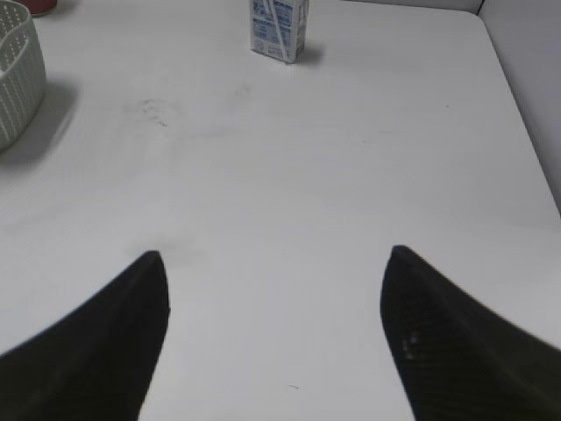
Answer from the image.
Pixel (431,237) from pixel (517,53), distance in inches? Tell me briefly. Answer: A straight line from pixel (431,237) to pixel (517,53) would be 12.3 inches long.
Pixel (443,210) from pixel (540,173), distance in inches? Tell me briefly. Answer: A straight line from pixel (443,210) to pixel (540,173) would be 5.0 inches long.
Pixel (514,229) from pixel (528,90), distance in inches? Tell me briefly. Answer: A straight line from pixel (514,229) to pixel (528,90) would be 8.3 inches long.
